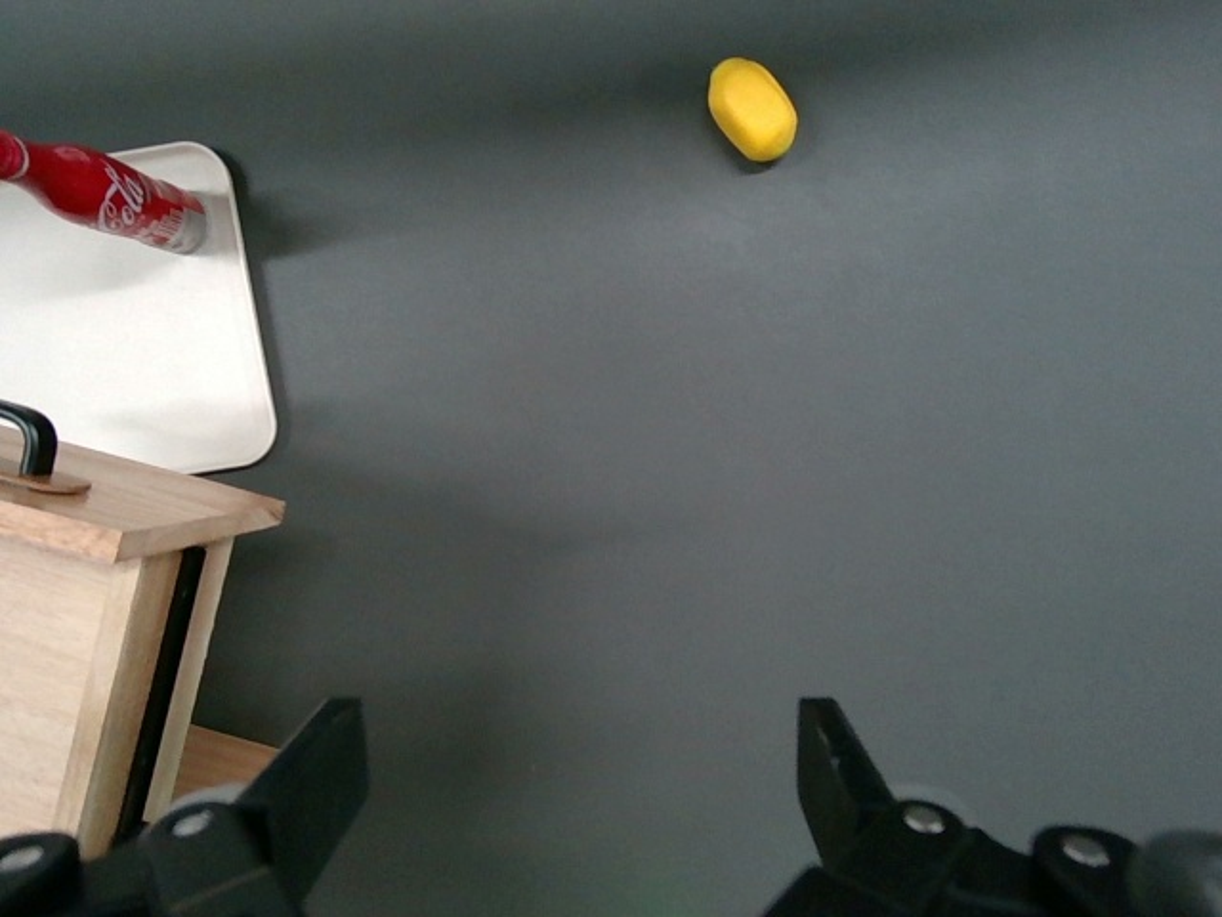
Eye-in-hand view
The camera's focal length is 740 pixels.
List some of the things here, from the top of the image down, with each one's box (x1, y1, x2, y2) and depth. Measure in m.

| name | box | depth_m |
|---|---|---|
| red Coca-Cola bottle | [0, 130, 206, 254] | 0.485 |
| white tray | [0, 143, 277, 474] | 0.623 |
| wooden box | [0, 445, 283, 856] | 0.326 |

